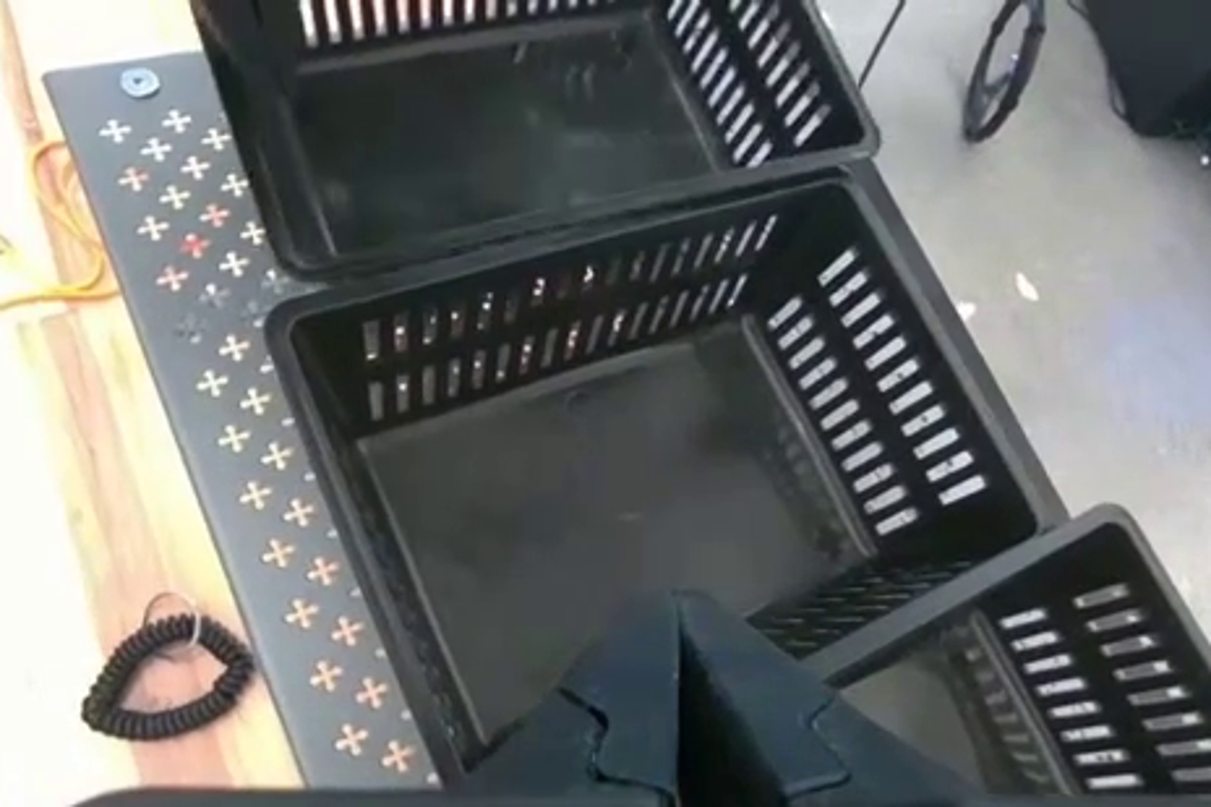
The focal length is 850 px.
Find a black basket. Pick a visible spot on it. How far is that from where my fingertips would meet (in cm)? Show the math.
Where the fingertips would meet: pixel (682, 619), depth ~ 10.9 cm
Black basket: pixel (455, 126), depth ~ 25.7 cm
Forward = object depth - fingertip depth = 25.7 - 10.9 = 14.8 cm
Right of the fingertips ~ -5.5 cm
Down from the fingertips ~ -12.5 cm
Straight-line distance = sqrt(forward**2 + right**2 + down**2) = sqrt(14.8**2 + (-5.5)**2 + (-12.5)**2) = 20.1 cm
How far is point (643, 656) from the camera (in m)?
0.082
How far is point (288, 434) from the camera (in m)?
0.214
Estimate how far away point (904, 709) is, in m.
0.245
